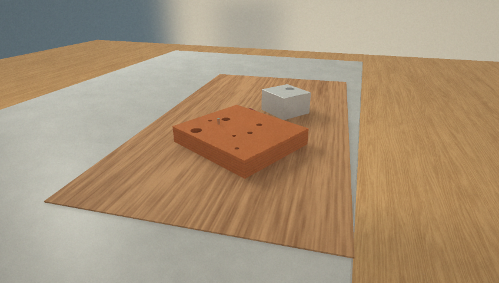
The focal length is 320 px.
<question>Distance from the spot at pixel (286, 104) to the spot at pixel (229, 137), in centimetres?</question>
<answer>Approx. 17.6cm.</answer>
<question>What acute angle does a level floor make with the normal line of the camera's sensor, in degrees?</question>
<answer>Approx. 26 degrees.</answer>
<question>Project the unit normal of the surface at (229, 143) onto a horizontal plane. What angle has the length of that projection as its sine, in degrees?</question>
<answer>Approx. 0 degrees.</answer>
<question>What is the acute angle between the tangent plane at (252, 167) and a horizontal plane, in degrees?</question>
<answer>Approx. 90 degrees.</answer>
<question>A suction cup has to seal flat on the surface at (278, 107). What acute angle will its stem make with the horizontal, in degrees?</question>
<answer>Approx. 0 degrees.</answer>
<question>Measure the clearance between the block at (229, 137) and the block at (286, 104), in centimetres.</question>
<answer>Approx. 5.5cm.</answer>
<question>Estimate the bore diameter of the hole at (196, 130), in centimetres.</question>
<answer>Approx. 1.9cm.</answer>
